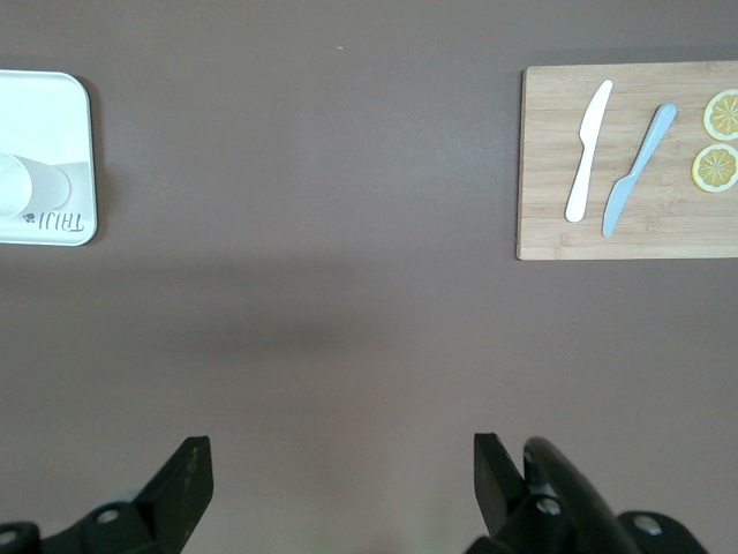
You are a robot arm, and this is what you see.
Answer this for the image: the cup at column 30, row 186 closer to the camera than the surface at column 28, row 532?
No.

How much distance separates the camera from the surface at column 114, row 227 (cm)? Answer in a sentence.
In this image, the depth of the surface at column 114, row 227 is roughly 60.1 cm.

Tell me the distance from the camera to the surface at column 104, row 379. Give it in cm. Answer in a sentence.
The distance between the camera and the surface at column 104, row 379 comes out to 63.9 cm.

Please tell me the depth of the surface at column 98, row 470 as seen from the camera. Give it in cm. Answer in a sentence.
Measured from the camera, the surface at column 98, row 470 is 66.4 cm away.

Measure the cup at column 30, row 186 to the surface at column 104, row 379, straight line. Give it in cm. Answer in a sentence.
The segment joining the cup at column 30, row 186 and the surface at column 104, row 379 has a length of 28.2 cm.

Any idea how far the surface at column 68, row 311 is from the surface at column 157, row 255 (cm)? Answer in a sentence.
A straight line from the surface at column 68, row 311 to the surface at column 157, row 255 would be 15.6 cm long.

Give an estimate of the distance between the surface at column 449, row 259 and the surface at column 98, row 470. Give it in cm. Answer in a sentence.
Taking depth into account, the surface at column 449, row 259 and the surface at column 98, row 470 are 60.6 cm apart.

